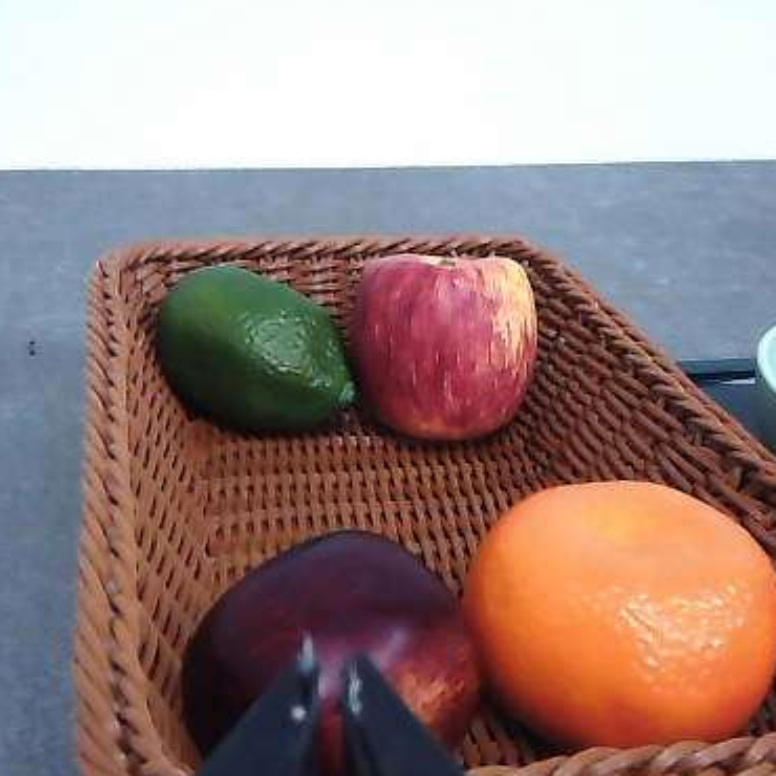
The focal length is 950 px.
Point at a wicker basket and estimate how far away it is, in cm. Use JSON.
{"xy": [133, 563], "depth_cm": 22.5}
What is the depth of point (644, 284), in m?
0.557
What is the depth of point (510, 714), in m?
0.241
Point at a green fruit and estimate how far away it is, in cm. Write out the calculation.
Pixel: (248, 351)
Edges: (159, 317), (357, 397)
Apparent span = √((357 - 159)² + (397 - 317)²) = 214 px
Physical span ≈ 8.1 cm
Distance from the camera = focal length × physical span / apparent span = 950 × 8.1 / 214 = 36.0 cm
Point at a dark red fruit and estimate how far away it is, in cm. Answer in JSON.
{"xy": [347, 619], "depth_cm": 20.2}
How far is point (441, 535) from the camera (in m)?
0.327
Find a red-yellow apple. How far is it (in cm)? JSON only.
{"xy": [443, 347], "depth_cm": 33.5}
